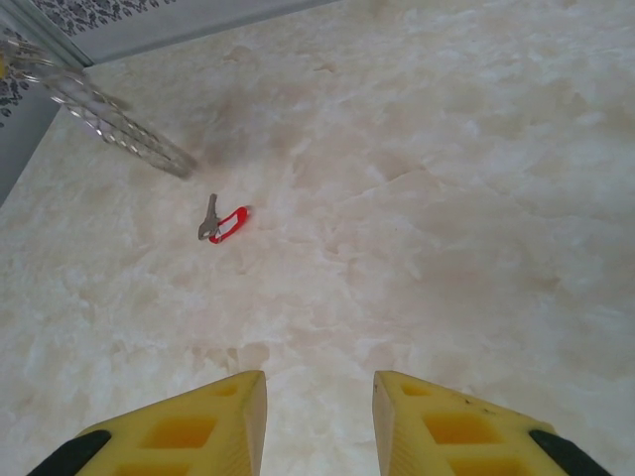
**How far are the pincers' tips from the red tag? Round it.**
0.30m.

